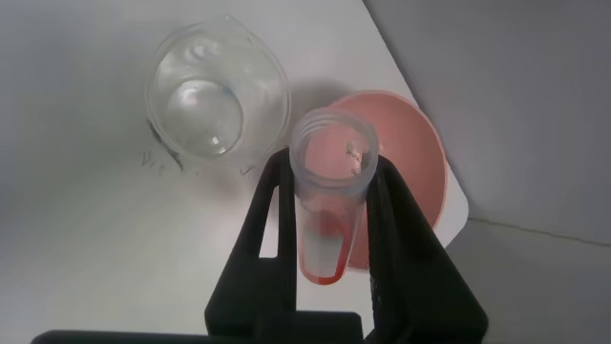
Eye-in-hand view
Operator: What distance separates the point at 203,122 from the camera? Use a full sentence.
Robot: The depth of the point at 203,122 is 26.8 cm.
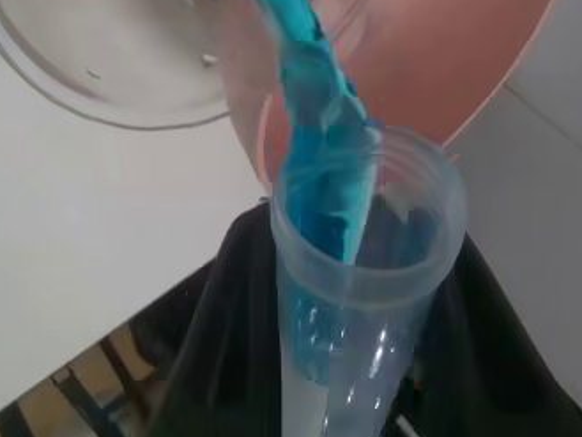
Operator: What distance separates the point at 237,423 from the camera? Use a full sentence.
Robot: The depth of the point at 237,423 is 7.5 cm.
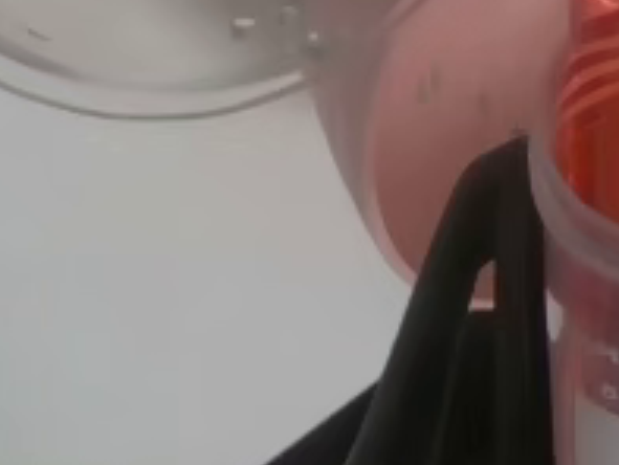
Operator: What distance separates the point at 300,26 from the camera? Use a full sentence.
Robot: The depth of the point at 300,26 is 27.2 cm.
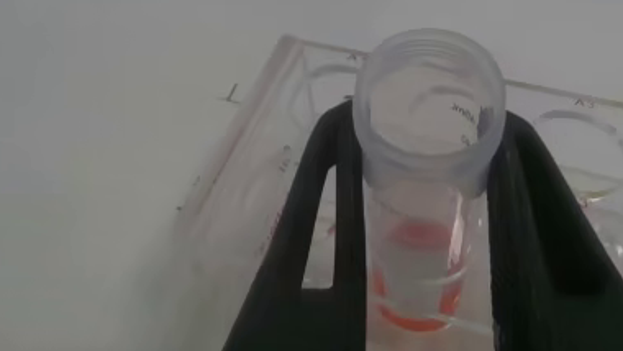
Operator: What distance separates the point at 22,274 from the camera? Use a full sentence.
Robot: The depth of the point at 22,274 is 24.1 cm.
